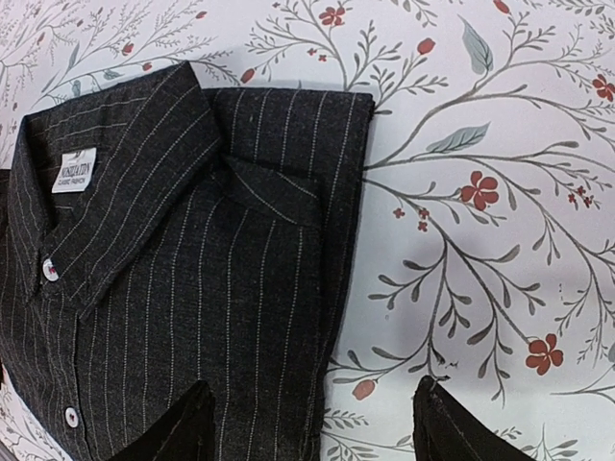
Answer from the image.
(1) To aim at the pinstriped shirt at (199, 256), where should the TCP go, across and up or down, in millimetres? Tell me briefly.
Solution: The offset is 40 millimeters left and 31 millimeters up.
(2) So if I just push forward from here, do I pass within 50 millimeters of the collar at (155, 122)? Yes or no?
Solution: No.
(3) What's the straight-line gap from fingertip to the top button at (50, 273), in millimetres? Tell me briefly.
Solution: 138 millimeters from the fingertips.
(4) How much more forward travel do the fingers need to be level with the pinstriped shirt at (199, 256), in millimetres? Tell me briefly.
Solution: Roughly 34 millimeters.
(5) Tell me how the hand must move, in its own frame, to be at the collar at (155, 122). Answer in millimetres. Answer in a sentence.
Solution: The gripper should go 61 millimeters left, 76 millimeters up and 58 millimeters forward.
